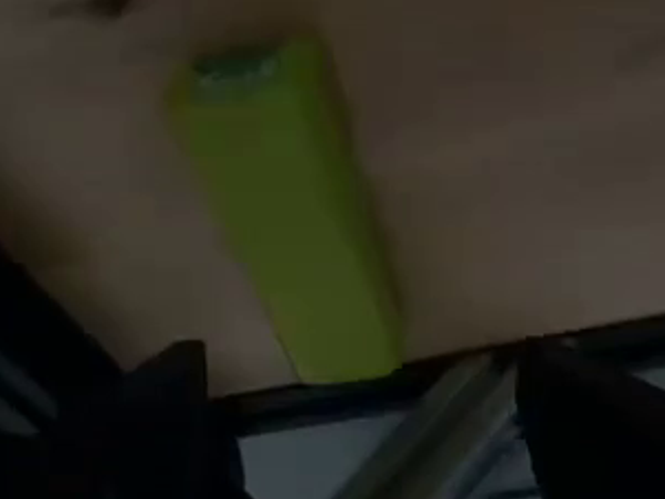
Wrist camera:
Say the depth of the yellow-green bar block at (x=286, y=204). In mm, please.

127 mm

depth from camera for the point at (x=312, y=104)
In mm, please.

114 mm

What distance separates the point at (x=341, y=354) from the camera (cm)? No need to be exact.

16 cm

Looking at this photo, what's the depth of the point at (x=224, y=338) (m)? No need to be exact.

0.18 m

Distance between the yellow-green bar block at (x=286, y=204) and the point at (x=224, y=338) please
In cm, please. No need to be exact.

6 cm

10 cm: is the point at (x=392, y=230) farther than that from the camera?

Yes

